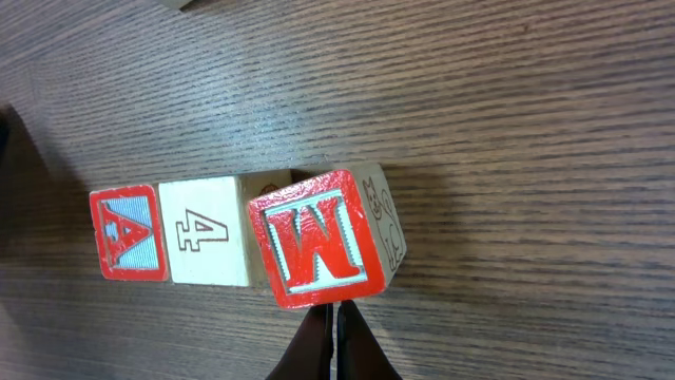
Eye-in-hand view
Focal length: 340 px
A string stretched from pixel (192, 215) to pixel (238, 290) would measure 47 millimeters.
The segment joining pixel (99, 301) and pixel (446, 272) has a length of 158 millimeters.
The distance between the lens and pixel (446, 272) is 101 millimeters.
